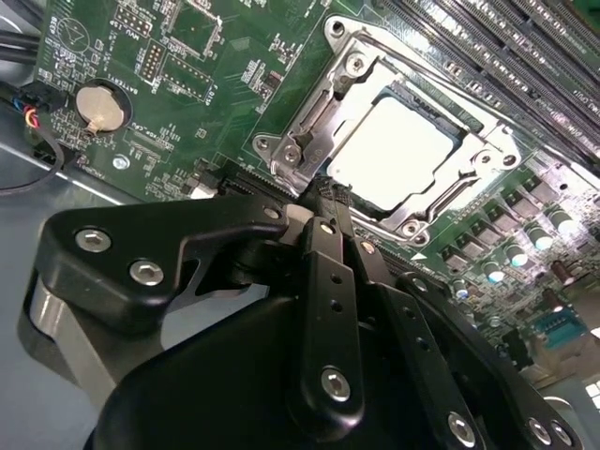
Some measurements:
### Which is at less depth: the point at (114, 149) or the point at (32, 116)? Use a full sentence.
Looking at the point at (114, 149) and the point at (32, 116), the camera sits closer to the point at (32, 116).

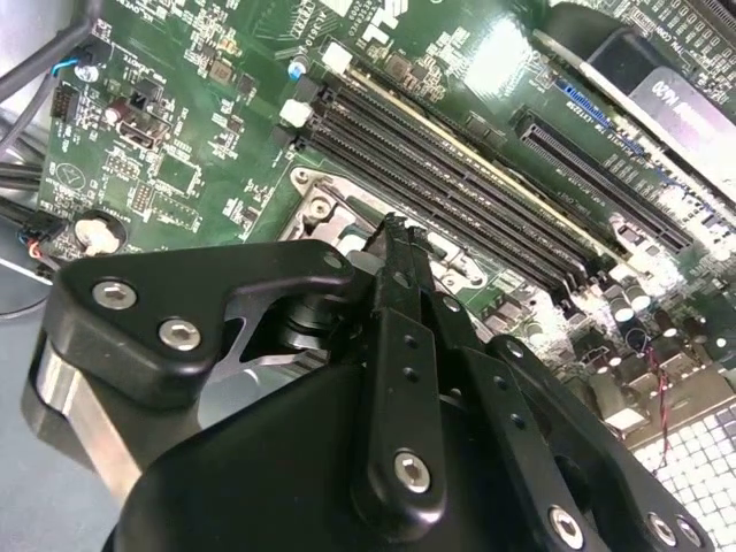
### Which is at less depth: the point at (294, 423) or the point at (263, 40)? Use a full sentence.
Looking at the point at (294, 423) and the point at (263, 40), the camera sits closer to the point at (294, 423).

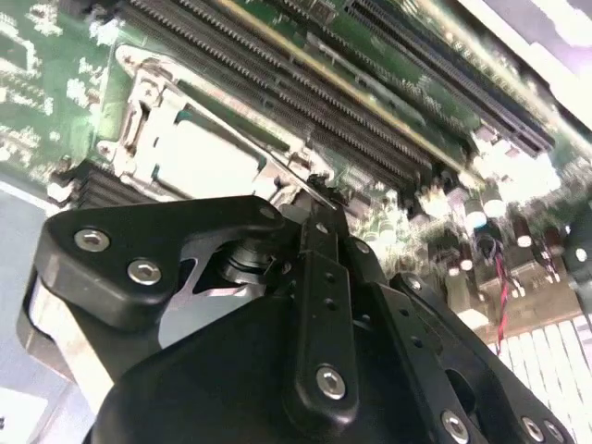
### Which is at less depth: the point at (66, 90) or the point at (212, 54)? Use a full sentence.
Looking at the point at (66, 90) and the point at (212, 54), the camera sits closer to the point at (212, 54).

